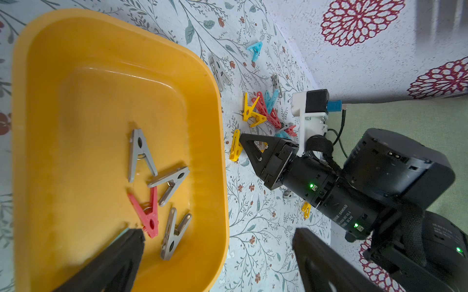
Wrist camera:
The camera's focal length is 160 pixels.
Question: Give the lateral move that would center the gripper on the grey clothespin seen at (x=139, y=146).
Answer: left by 9.5 cm

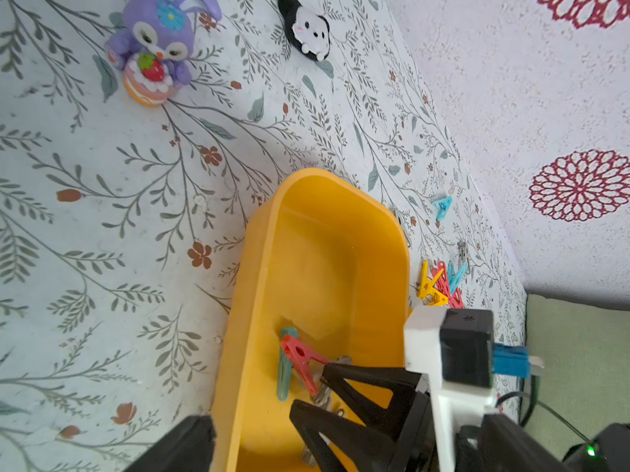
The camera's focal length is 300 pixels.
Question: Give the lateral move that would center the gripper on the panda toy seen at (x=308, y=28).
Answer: left by 4.4 cm

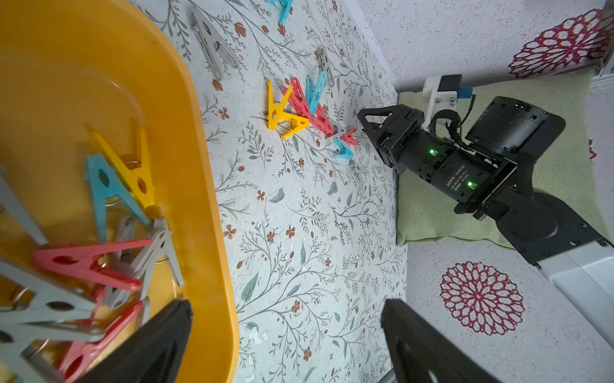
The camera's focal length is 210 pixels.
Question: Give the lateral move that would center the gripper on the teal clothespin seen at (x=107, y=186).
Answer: left by 12.4 cm

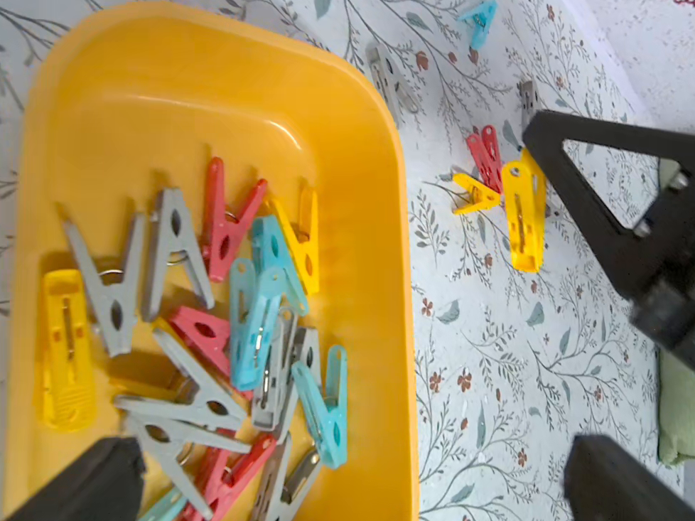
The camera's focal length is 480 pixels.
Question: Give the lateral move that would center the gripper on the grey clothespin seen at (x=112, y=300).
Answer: left by 10.3 cm

